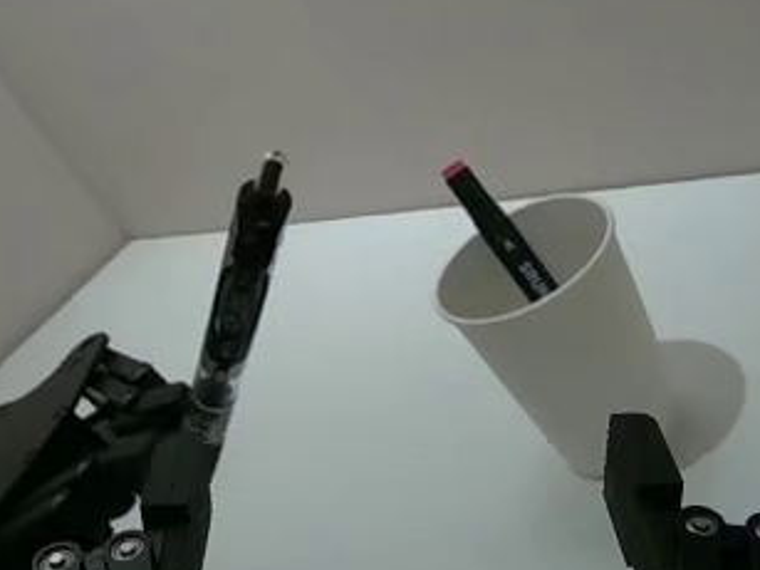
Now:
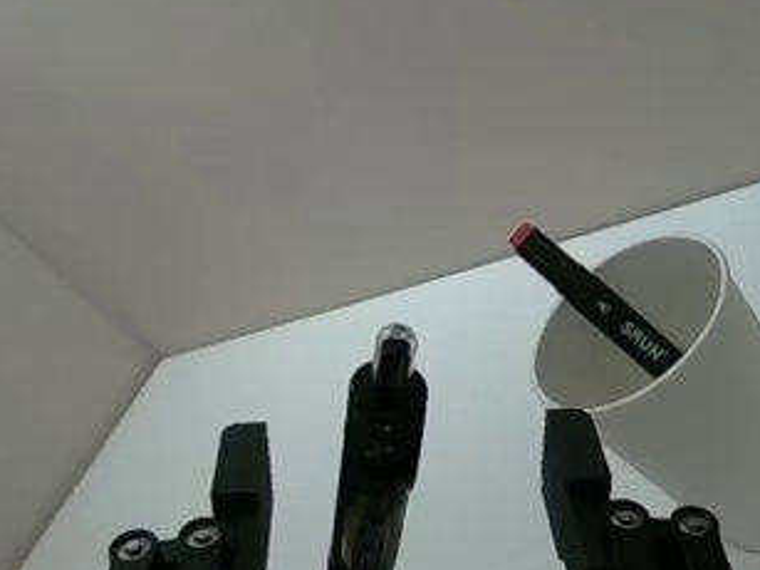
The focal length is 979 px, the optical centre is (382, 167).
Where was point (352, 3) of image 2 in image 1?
out of view
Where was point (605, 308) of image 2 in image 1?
[510, 246]
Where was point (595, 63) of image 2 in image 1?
[565, 42]
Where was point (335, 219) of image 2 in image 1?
[311, 139]
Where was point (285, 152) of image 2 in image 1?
[278, 68]
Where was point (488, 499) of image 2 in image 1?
[388, 403]
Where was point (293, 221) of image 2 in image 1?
[273, 134]
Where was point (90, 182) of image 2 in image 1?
[96, 60]
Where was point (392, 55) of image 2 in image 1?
out of view
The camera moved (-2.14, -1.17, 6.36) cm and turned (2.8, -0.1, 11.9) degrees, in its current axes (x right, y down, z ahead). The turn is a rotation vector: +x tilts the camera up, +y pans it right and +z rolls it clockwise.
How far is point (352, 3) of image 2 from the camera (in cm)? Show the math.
Same point in image 1: out of view, so can't triangulate
Depth by eye ~ 60.6 cm
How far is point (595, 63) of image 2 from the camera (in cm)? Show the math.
Same point in image 1: (565, 42)
Lens distortion: small
Corrected for the turn = (565, 42) rotated by (-2.8, 0.1, -11.9) degrees = (541, 55)
Disparity in x = 541 - 595 = -54 px
Pixels from centre = 541 - 382 = 159 px
Depth = (focal length * move right - pixels from centre * move ahead) / disparity = (979 * (-2.14) - 159 * 6.36) / (-54) = (-2095.06 - 1011.24) / (-54) = -3106.3 / (-54) = 57.5 cm
